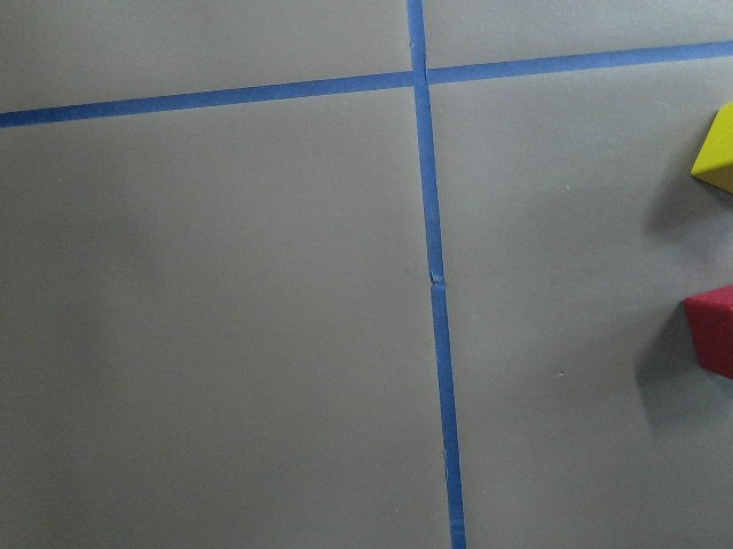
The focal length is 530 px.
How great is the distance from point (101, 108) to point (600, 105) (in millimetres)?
329

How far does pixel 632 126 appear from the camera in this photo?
34.5cm

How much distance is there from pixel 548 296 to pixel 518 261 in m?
0.031

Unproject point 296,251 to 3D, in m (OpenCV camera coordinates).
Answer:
(-0.047, -0.018, 0.356)

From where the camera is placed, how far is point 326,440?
0.362m

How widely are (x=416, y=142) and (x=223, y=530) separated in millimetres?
295

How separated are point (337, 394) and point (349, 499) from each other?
73 mm

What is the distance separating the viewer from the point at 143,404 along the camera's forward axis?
0.364 meters

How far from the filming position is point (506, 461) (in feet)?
1.180

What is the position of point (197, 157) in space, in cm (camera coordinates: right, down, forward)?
(-11.3, -8.0, 35.4)

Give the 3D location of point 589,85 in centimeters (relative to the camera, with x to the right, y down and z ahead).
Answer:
(14.4, -12.5, 34.5)

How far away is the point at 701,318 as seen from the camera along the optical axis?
0.333m

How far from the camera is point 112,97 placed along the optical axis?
1.162ft

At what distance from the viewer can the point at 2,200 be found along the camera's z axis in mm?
359

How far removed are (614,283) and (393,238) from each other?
14.9 cm

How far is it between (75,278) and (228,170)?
5.04 inches

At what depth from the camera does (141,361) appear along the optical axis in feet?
1.189

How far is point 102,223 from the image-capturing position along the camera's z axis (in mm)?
358
